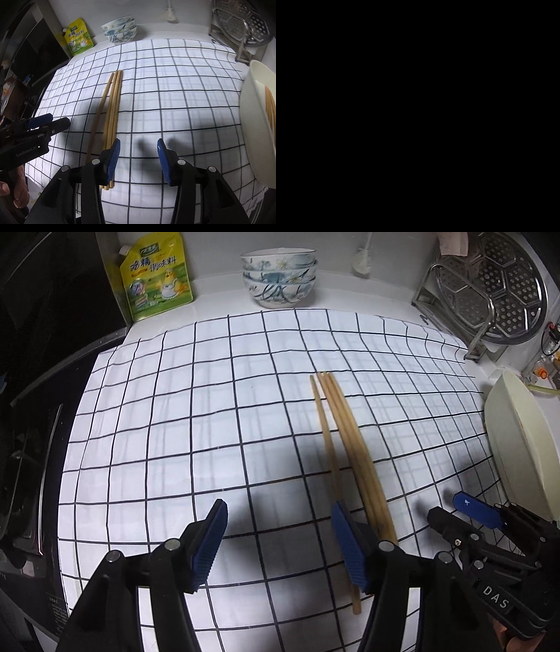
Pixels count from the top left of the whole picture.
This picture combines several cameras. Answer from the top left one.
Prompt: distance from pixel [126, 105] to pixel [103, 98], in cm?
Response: Roughly 5.5 centimetres

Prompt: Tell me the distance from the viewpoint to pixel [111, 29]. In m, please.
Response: Roughly 0.234 metres

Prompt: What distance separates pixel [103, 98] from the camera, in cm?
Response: Roughly 20.5 centimetres

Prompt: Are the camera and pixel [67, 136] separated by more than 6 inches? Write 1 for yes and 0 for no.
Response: 1

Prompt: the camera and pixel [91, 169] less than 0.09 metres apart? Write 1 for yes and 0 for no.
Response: 1

